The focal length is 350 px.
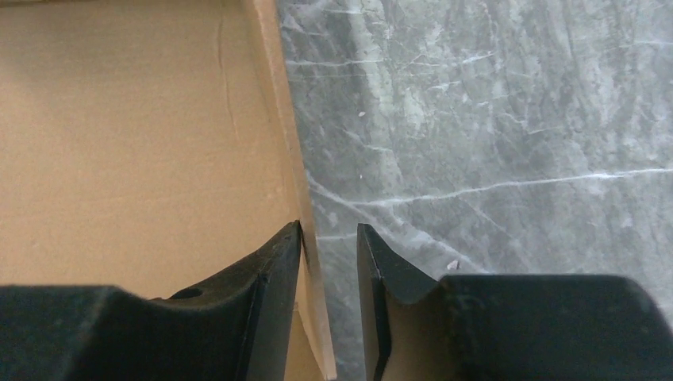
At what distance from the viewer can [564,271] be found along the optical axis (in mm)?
236

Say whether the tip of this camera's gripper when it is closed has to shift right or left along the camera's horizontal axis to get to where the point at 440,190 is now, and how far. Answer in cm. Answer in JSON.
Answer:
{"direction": "right", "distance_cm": 6.4}

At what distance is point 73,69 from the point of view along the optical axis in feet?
0.522

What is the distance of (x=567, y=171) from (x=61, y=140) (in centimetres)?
28.1

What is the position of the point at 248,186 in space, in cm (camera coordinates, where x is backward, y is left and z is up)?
(-18.7, 5.1, 0.1)

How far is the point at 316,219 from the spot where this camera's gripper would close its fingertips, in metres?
0.052

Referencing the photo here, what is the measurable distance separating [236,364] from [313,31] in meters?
0.152

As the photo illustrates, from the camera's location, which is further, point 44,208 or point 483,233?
point 483,233

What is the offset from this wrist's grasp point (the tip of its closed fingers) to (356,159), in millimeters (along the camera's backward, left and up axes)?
(-42, -14, 35)

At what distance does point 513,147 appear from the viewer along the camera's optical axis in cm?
20.1

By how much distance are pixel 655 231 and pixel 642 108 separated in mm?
91

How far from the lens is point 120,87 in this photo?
164 millimetres

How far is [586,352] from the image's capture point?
0.097ft

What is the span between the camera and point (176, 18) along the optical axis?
0.158m

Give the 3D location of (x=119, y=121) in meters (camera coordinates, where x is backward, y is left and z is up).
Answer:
(-0.169, 0.110, 0.033)

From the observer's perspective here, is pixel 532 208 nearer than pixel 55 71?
No

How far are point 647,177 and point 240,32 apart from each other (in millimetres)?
260

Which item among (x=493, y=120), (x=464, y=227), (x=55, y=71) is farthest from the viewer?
(x=464, y=227)

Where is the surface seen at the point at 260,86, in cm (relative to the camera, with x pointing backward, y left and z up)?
(-17.1, 4.1, 5.1)

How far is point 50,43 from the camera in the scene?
155 millimetres

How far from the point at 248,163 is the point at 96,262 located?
0.336 ft

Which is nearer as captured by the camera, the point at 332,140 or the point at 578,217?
the point at 332,140

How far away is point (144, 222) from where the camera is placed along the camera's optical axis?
18.6cm

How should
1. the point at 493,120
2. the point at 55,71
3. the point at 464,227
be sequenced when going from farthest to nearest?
the point at 464,227 → the point at 493,120 → the point at 55,71

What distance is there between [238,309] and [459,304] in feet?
0.145

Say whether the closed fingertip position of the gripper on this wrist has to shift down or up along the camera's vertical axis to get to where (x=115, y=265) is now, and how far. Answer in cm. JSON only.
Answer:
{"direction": "down", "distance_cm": 2.4}

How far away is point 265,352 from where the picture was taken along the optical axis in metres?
0.083
